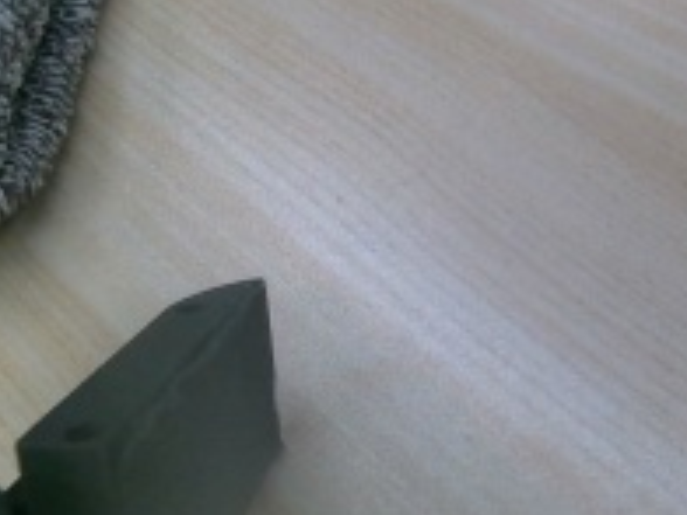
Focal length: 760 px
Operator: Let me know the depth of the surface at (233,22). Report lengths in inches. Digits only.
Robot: 6
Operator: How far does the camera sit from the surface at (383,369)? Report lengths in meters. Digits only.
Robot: 0.11
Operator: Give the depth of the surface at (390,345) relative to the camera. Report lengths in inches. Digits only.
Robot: 4
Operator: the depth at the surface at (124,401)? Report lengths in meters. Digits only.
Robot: 0.07
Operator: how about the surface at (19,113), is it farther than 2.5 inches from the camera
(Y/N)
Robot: Y
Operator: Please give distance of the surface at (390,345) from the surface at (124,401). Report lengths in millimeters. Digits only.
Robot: 48
